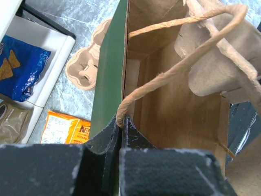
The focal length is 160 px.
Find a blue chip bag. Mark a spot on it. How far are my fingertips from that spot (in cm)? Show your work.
Where the fingertips would meet: at (123, 118), depth ≈ 14.9 cm
Blue chip bag: at (16, 69), depth ≈ 44.8 cm
Forward = object depth − fingertip depth = 44.8 − 14.9 = 29.9 cm
Right of the fingertips ≈ -31.6 cm
Down from the fingertips ≈ -10.1 cm
Total distance = √(forward² + right² + down²) = √(29.9² + (-31.6)² + (-10.1)²) = 44.7 cm
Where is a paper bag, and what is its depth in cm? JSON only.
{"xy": [171, 115], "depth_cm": 23.8}
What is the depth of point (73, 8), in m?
0.524
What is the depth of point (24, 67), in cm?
44.0
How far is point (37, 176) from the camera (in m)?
0.030
